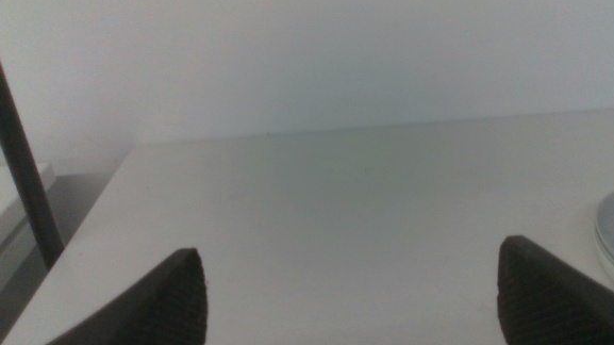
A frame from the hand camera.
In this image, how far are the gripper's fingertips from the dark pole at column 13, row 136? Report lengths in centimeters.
Around 40.0 centimeters.

